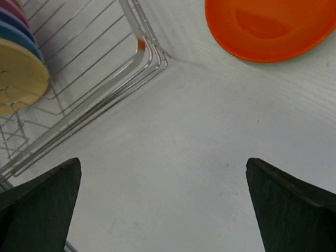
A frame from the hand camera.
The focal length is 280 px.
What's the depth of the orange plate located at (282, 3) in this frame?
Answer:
Roughly 0.299 metres
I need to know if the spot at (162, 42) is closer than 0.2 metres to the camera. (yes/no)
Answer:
No
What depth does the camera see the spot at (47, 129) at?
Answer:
Roughly 0.485 metres
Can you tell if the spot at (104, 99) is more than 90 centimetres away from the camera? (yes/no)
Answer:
No
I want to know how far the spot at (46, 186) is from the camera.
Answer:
Roughly 0.106 metres
